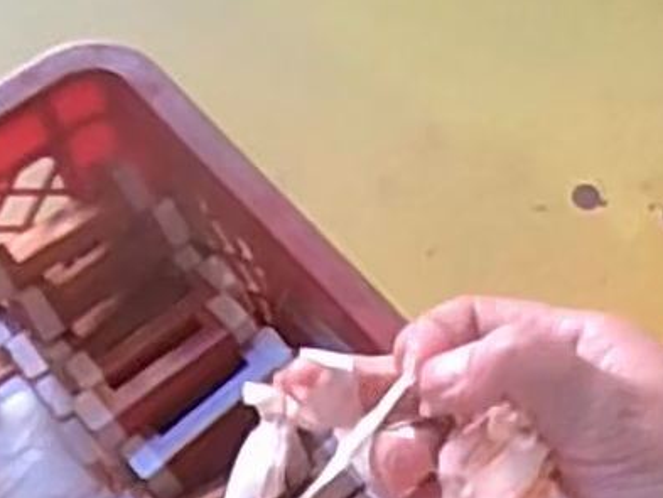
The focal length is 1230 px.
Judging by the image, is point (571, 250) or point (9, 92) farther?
point (571, 250)

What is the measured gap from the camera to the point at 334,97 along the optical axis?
2.307ft

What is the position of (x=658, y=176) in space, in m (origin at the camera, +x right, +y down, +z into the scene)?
(0.178, -0.040, 0.667)

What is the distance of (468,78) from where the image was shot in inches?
27.77

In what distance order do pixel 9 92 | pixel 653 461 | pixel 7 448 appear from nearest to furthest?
pixel 653 461
pixel 9 92
pixel 7 448

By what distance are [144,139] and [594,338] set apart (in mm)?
269

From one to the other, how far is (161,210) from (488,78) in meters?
0.249

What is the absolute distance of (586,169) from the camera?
67.0cm

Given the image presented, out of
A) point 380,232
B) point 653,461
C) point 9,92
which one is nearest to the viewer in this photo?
point 653,461

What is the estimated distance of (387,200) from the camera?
66.5 cm

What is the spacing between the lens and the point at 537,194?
0.664 meters

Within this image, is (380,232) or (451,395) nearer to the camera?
(451,395)

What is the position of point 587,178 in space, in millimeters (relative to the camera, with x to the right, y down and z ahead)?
(139, -38, 667)

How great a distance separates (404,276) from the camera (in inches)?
24.99

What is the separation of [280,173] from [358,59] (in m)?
0.087

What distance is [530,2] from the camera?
72.4cm

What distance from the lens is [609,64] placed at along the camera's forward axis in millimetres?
703

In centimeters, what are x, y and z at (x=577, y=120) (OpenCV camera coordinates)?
(13.7, -7.1, 68.7)

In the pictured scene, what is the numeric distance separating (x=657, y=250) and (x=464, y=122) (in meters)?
0.129

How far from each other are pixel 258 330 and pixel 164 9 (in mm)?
299

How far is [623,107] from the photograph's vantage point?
27.17 inches

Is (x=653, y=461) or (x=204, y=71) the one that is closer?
(x=653, y=461)

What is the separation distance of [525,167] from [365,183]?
0.289 feet
